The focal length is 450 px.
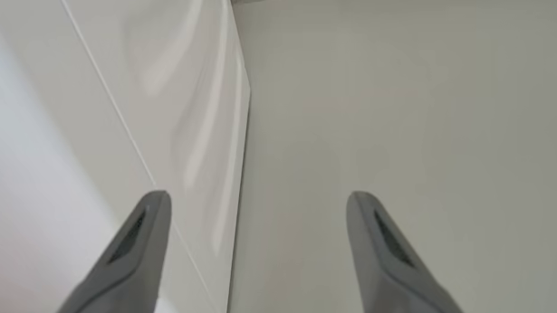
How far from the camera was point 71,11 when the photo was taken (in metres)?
0.191

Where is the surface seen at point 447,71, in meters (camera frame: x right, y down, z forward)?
(0.233, -0.119, 0.634)

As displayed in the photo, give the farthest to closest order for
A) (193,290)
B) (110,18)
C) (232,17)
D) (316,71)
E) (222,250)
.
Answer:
(316,71), (232,17), (222,250), (193,290), (110,18)

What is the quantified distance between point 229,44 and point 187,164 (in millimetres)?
247

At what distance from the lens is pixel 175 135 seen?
0.318m

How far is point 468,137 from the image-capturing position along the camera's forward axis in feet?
1.782

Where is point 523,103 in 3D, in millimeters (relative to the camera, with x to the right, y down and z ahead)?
(299, -66, 567)

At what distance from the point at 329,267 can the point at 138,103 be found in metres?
0.273

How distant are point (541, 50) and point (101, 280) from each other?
705mm

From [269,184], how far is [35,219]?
34.2 cm

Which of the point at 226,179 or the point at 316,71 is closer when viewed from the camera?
the point at 226,179

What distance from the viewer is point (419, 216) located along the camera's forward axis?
0.477 metres

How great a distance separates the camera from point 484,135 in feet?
1.777

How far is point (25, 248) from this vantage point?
0.239 m

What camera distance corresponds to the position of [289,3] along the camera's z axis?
847 millimetres

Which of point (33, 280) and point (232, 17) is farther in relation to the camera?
point (232, 17)

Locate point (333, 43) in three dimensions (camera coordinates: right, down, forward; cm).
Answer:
(8.8, -18.3, 72.6)

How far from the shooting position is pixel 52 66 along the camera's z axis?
176 millimetres

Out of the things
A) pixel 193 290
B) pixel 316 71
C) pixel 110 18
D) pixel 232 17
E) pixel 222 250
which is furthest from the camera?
pixel 316 71

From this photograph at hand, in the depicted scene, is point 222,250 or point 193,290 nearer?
point 193,290

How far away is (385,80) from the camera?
2.107ft

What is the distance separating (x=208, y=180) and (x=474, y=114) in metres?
0.355
